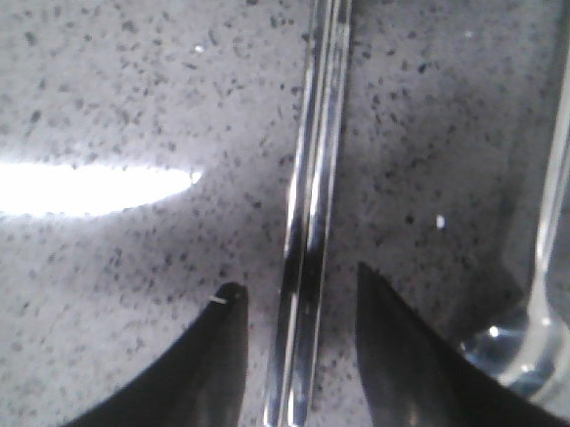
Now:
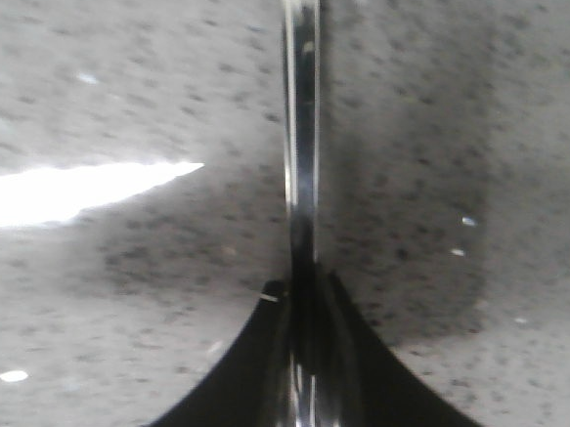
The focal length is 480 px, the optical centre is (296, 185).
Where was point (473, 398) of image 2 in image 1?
out of view
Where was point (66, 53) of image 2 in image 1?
out of view
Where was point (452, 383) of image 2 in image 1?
out of view
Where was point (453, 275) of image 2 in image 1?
out of view
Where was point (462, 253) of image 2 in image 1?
out of view
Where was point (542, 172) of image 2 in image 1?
out of view
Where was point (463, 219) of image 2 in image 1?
out of view
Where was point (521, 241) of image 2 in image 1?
out of view
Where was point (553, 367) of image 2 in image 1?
out of view
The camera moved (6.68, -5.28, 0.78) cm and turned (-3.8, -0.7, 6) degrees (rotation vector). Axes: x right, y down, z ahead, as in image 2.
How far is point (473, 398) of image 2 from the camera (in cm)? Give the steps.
Match in image 1: out of view, so can't triangulate
Depth ≈ 13.7 cm
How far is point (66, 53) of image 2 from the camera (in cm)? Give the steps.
Match in image 1: out of view, so can't triangulate
Depth ≈ 10.5 cm
